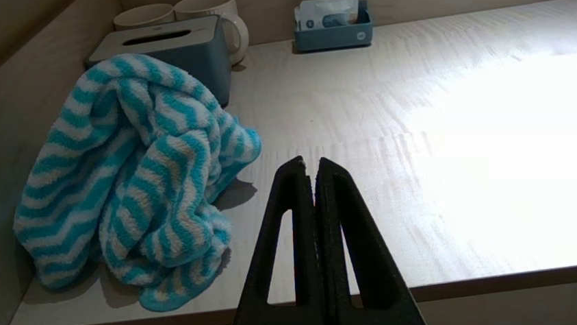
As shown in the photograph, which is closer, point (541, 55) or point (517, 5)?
point (541, 55)

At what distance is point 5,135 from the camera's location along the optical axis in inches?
14.37

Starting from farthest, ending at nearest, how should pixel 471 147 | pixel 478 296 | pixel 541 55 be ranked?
pixel 541 55 → pixel 471 147 → pixel 478 296

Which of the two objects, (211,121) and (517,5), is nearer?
(211,121)

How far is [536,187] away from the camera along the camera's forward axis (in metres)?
0.39

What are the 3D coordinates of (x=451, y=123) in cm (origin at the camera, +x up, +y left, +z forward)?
(4.1, -17.5, 49.0)

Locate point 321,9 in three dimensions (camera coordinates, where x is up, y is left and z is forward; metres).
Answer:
(0.226, -0.048, 0.680)

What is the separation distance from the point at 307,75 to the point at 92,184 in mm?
369

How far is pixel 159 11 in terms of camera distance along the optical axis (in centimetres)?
67.3

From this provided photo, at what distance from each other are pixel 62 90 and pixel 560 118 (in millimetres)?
526

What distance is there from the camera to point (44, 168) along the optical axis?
0.31m

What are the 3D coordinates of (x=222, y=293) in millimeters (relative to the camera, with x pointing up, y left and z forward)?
(-101, 50, 335)

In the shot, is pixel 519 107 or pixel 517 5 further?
pixel 517 5

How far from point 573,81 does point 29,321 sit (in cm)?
61.0

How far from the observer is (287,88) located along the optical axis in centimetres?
60.7

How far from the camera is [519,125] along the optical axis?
473 mm

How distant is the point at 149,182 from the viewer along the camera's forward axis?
332 millimetres

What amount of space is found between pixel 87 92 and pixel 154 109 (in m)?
0.05

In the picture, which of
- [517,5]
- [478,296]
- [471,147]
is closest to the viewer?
[478,296]

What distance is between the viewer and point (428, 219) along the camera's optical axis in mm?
374

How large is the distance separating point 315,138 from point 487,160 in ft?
0.57

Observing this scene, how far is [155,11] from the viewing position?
2.215 feet

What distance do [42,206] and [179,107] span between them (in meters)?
0.12
